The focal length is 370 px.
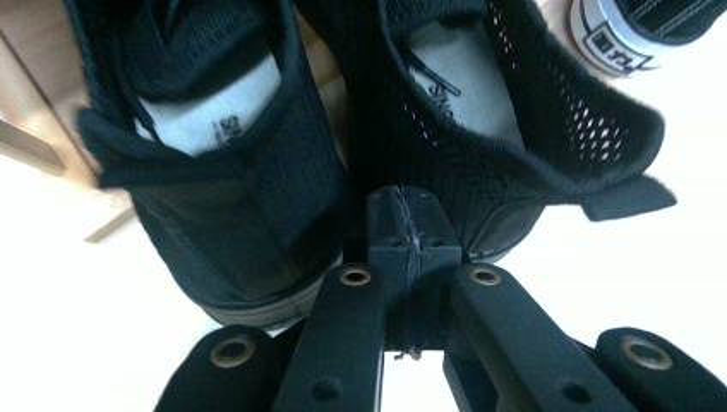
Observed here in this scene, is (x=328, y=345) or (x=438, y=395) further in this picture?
(x=438, y=395)

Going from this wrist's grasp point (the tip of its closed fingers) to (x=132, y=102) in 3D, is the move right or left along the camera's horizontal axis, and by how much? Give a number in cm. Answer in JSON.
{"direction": "left", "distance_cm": 9.9}

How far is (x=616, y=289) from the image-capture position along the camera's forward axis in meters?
0.192

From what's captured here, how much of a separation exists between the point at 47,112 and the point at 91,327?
4.51 inches

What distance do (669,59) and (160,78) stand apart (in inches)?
10.04

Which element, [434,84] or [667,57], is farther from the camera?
[667,57]

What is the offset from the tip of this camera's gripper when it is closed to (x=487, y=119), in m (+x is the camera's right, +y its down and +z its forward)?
(0.048, -0.048, 0.059)

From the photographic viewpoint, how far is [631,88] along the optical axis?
0.729 ft

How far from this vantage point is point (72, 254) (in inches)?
7.31

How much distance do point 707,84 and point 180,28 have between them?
29.0cm

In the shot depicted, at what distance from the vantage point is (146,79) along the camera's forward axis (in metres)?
0.142

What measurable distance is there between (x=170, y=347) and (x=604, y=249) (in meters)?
0.226

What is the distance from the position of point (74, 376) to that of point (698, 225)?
327mm

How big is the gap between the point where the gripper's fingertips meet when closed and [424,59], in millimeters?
106

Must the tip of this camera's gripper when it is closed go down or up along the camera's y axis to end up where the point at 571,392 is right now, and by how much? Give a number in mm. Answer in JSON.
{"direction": "down", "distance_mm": 17}

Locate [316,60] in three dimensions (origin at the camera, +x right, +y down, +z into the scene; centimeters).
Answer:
(-2.7, -8.2, 20.8)

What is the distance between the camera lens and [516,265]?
19.3 centimetres

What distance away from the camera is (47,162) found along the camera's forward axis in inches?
7.00

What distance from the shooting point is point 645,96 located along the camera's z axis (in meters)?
0.221

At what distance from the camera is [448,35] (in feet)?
0.605

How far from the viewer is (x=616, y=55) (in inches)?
8.02

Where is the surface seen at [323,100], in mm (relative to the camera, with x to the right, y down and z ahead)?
(-23, -60, 209)

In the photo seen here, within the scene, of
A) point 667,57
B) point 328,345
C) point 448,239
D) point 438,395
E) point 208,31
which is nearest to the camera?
point 328,345

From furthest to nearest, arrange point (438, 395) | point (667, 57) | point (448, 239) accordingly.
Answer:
point (667, 57)
point (438, 395)
point (448, 239)

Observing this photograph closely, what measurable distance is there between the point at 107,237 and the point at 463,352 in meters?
0.189

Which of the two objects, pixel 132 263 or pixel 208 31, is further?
pixel 132 263

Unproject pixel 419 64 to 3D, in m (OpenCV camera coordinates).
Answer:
(0.027, -0.069, 0.180)
